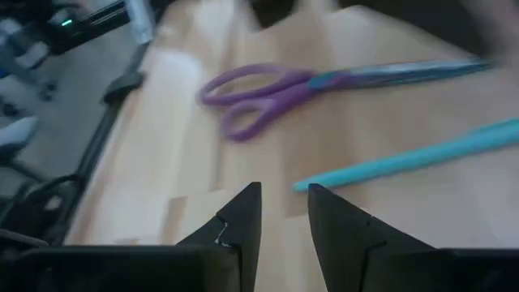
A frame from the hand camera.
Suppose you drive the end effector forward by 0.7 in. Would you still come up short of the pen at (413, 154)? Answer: yep
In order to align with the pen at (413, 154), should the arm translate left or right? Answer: right
